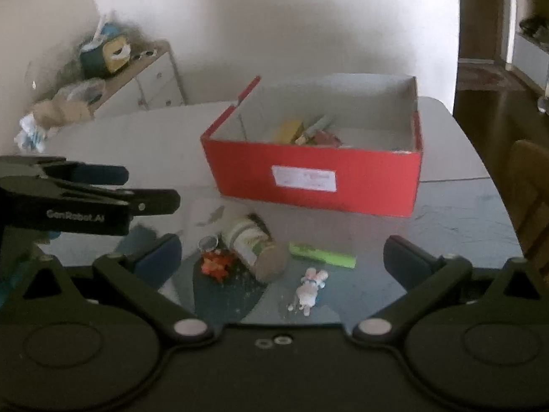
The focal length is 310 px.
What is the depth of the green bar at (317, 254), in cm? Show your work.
Real size ≈ 7.8 cm
Opposite edges: (288, 248), (356, 264)
Size in the image = √((356 - 288)² + (264 - 248)²) = 70 px
Distance = focal length · real size / size in the image = 310 · 7.8 / 70 = 34.5 cm
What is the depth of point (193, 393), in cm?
4.2
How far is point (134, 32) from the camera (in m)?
1.245
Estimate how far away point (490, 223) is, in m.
0.328
